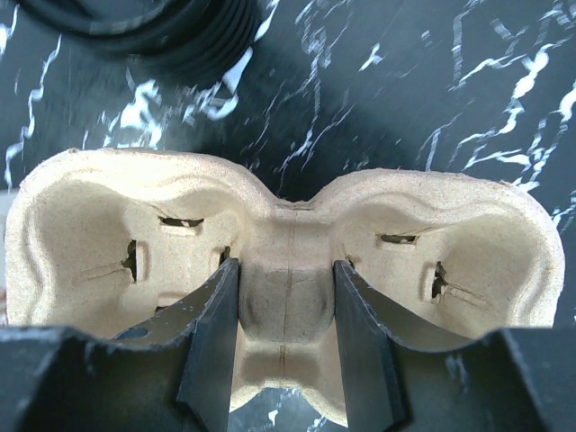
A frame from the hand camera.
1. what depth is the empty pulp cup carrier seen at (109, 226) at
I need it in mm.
The camera is 157 mm from the empty pulp cup carrier seen at (109, 226).
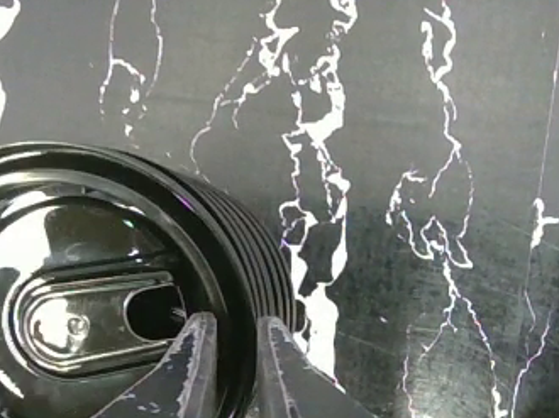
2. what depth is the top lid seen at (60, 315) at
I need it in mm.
The camera is 153 mm from the top lid seen at (60, 315).
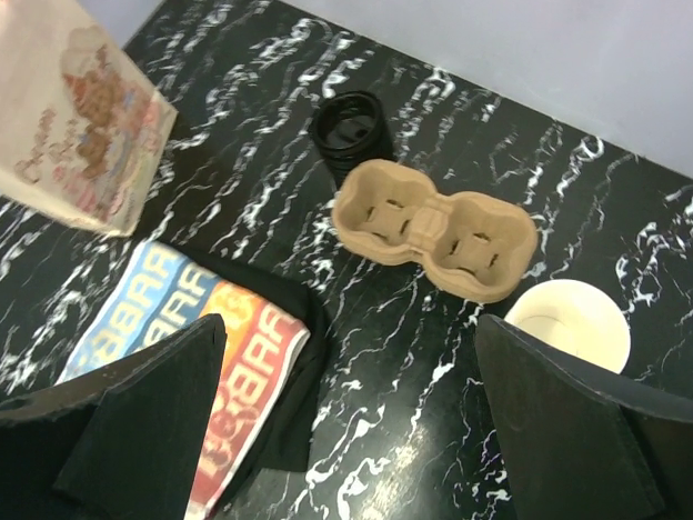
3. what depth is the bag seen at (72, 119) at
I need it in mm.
The camera is 497 mm from the bag seen at (72, 119).
